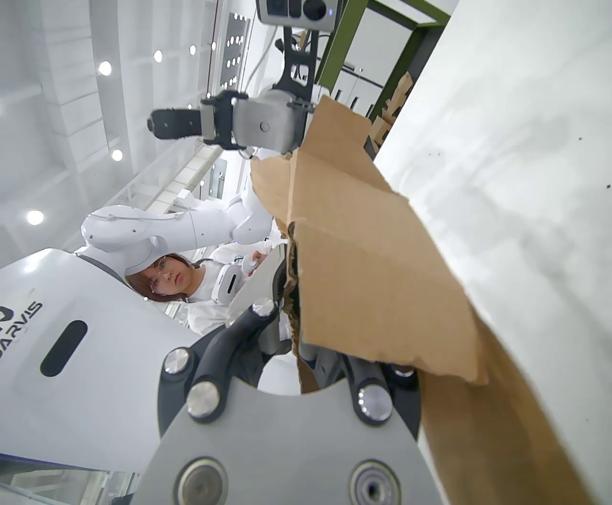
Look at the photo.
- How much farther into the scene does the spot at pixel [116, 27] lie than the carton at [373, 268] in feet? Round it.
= 10
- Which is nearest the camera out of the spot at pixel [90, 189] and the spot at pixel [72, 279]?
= spot at pixel [72, 279]
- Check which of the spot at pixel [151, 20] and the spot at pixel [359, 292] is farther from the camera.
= spot at pixel [151, 20]
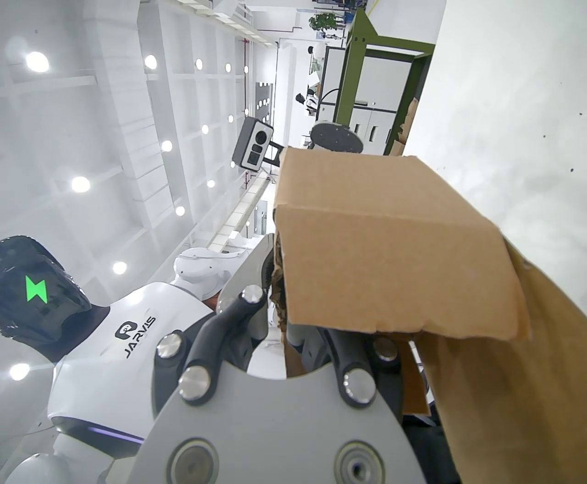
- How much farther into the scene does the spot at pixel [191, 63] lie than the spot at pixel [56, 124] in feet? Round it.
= 5
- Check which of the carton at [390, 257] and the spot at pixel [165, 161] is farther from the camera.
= spot at pixel [165, 161]
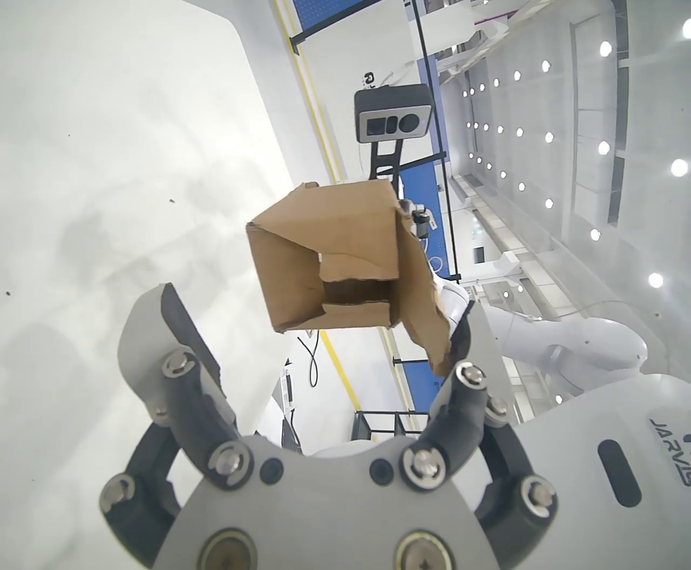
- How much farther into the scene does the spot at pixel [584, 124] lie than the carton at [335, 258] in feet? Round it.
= 12
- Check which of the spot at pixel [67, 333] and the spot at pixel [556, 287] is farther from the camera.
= spot at pixel [556, 287]
